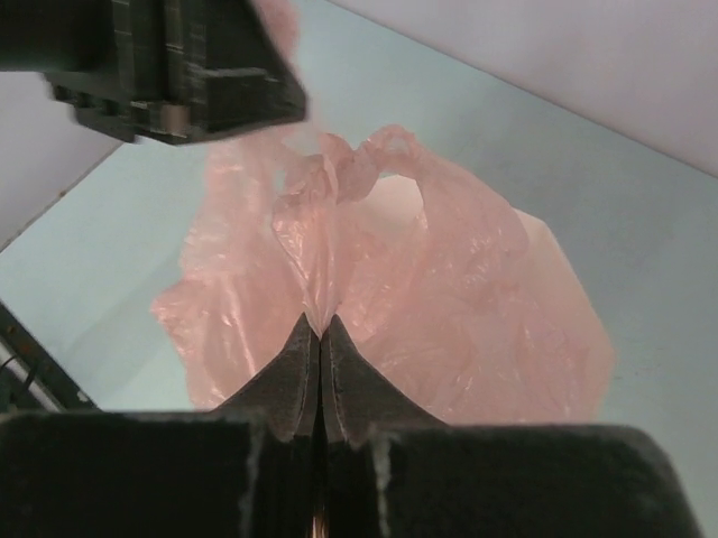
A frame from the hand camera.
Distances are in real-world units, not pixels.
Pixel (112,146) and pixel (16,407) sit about 455 mm from each other.
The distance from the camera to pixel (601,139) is 676 mm.
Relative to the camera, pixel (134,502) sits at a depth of 29 mm.
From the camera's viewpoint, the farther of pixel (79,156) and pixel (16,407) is pixel (79,156).
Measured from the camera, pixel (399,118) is 716 mm away.
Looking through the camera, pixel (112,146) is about 773 mm away.
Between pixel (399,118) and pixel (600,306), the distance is 371 mm.
